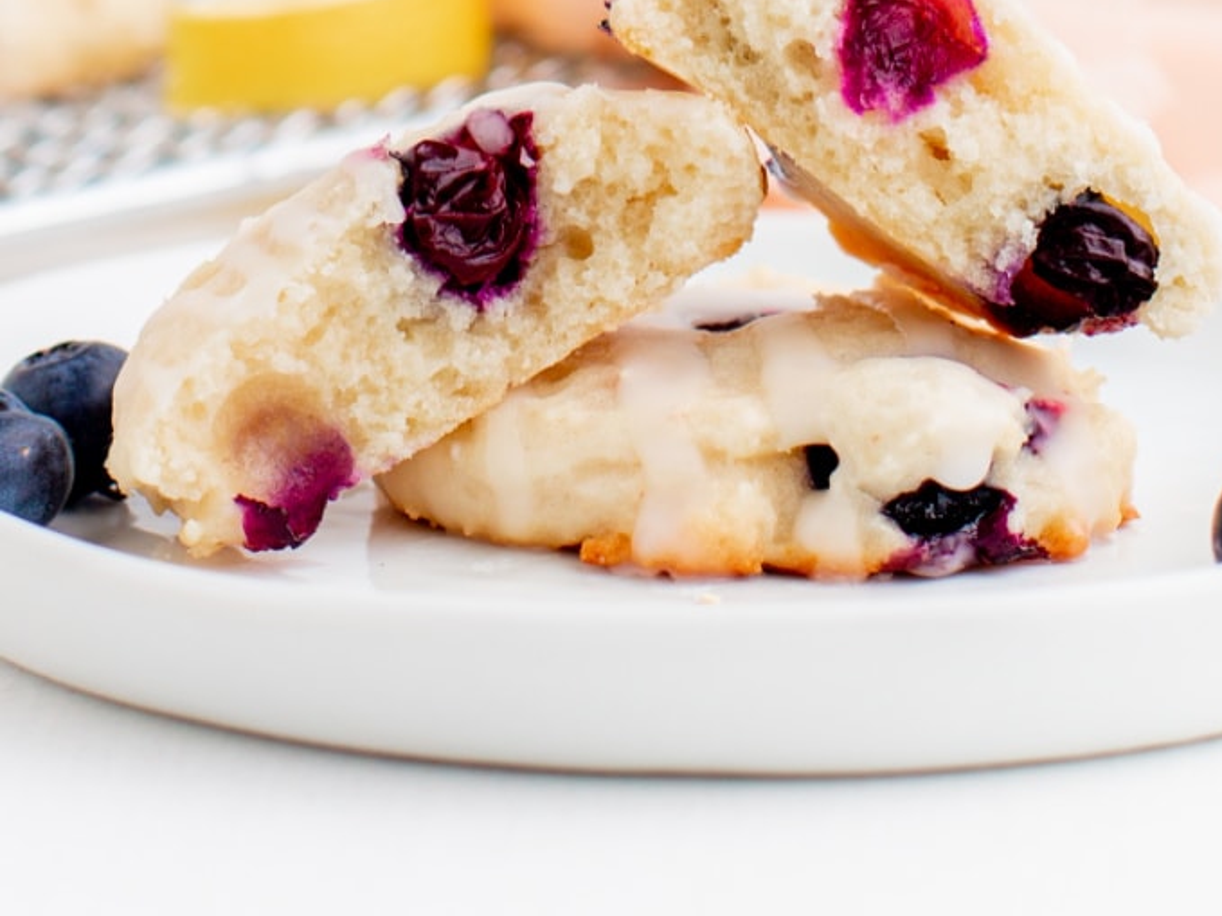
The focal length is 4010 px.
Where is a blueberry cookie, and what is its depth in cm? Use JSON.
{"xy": [789, 443], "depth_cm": 32.9}
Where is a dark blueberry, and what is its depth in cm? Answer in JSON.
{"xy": [474, 204], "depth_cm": 33.7}
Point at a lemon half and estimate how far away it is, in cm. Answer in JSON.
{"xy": [332, 15], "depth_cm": 52.1}
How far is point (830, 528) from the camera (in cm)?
32.7
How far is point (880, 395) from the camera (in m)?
0.328
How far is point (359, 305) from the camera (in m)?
0.336
